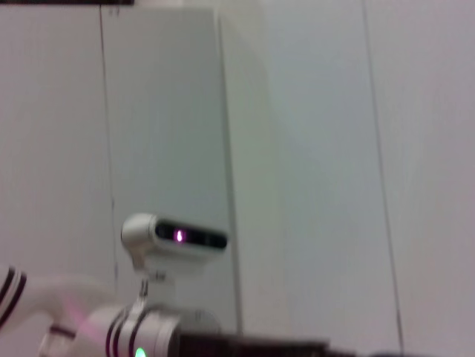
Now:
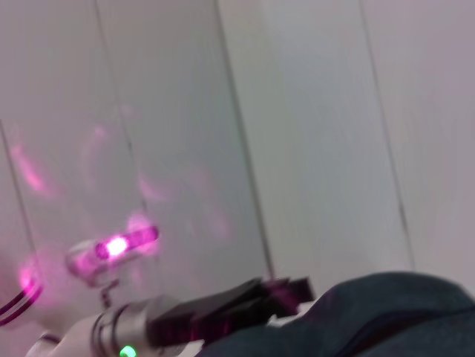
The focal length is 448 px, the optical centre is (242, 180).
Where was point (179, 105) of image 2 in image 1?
[173, 162]
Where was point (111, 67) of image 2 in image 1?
[109, 115]
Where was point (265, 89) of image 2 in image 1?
[265, 157]
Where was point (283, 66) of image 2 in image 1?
[286, 136]
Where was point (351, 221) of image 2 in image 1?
[345, 314]
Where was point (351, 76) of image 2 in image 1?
[359, 154]
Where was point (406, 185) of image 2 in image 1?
[413, 282]
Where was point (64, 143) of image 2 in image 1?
[45, 187]
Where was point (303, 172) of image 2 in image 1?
[296, 250]
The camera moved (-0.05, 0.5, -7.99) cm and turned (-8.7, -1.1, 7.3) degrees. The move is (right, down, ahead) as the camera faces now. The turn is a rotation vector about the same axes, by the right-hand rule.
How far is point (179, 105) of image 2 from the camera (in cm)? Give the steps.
Same point in image 1: (173, 162)
Lens distortion: small
With the camera's turn undone = (173, 162) rotated by (8.7, 1.1, -7.3) degrees = (175, 102)
Shift in x = 175 − 179 = -4 px, too small to triangulate
Depth by eye ≈ 137.0 cm
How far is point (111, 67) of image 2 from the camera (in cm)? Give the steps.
Same point in image 1: (109, 115)
Lens distortion: small
With the camera's turn undone = (109, 115) rotated by (8.7, 1.1, -7.3) degrees = (103, 62)
Shift in x = 103 − 111 = -8 px, too small to triangulate
Depth by eye ≈ 133.4 cm
